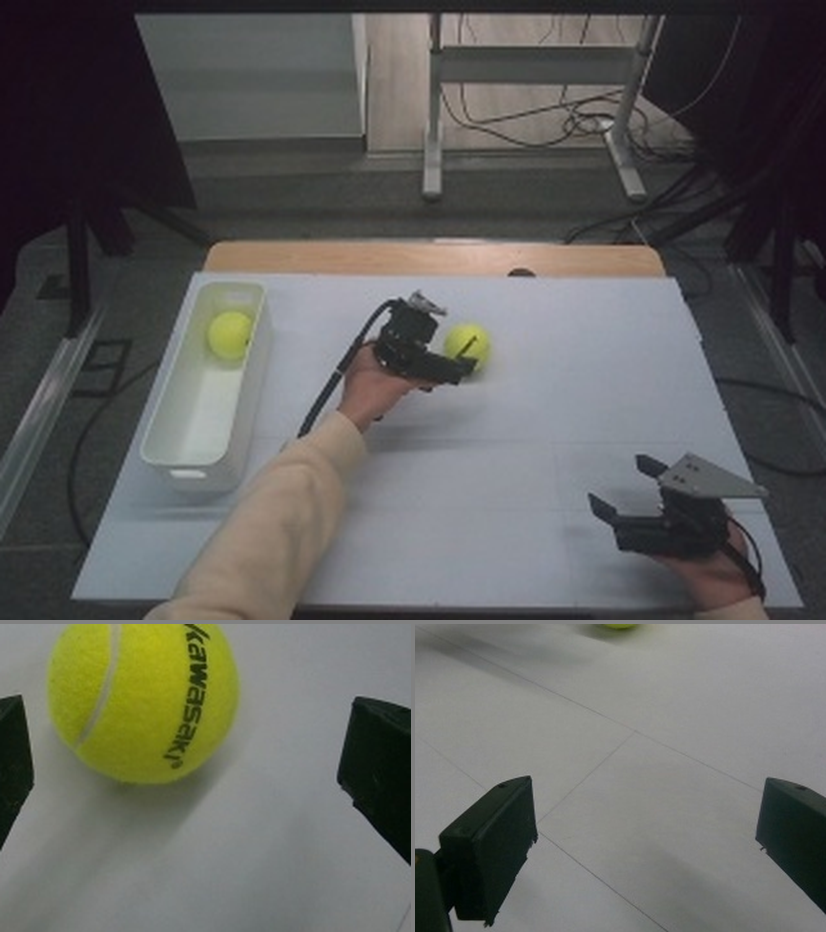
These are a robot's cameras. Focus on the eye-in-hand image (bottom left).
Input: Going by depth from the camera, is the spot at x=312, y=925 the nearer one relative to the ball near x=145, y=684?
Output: no
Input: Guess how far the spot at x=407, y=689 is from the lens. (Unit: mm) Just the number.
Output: 218
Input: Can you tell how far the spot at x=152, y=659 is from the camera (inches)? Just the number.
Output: 4.2
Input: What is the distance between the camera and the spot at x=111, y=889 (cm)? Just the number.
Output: 13.8
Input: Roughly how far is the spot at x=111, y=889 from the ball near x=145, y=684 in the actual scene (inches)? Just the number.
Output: 2.9
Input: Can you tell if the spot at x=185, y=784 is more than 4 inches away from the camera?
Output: yes
